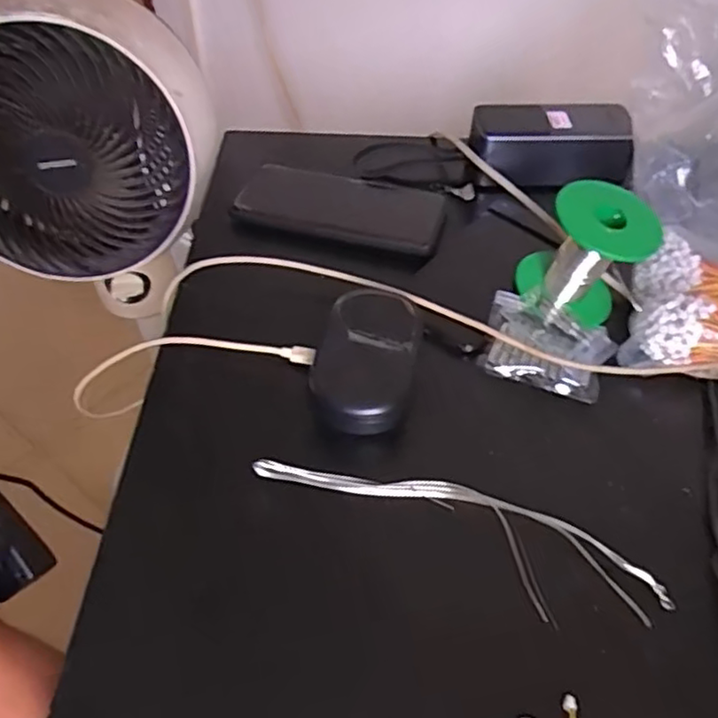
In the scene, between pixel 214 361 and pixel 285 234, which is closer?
pixel 214 361

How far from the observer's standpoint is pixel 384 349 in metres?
0.407

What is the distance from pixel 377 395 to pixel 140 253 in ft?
1.128

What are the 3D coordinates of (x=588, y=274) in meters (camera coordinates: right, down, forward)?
(0.151, -0.056, 0.442)

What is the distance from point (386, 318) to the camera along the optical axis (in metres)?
0.417

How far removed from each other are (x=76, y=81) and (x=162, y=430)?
0.306 meters

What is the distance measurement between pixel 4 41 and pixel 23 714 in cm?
45.3

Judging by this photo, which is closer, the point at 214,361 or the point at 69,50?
the point at 214,361

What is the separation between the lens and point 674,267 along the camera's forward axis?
1.430 feet

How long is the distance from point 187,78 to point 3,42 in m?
0.136

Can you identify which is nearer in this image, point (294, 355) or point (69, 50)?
point (294, 355)

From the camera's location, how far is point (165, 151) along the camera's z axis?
1.888 feet

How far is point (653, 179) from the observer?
0.451 m

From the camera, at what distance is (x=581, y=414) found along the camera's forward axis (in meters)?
0.414

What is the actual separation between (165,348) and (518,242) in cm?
27.4

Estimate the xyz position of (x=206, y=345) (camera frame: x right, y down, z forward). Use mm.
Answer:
(-98, -9, 433)

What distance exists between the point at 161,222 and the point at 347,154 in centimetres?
18.3

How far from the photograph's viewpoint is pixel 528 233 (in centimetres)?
52.4

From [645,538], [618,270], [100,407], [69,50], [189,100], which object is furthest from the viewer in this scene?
[100,407]

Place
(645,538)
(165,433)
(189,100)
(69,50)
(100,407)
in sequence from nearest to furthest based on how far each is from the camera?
(645,538) → (165,433) → (69,50) → (189,100) → (100,407)

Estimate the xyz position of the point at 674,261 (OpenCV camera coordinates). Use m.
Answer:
(0.204, -0.063, 0.435)

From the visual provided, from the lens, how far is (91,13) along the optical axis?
51.8 cm

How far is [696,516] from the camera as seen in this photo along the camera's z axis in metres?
0.369
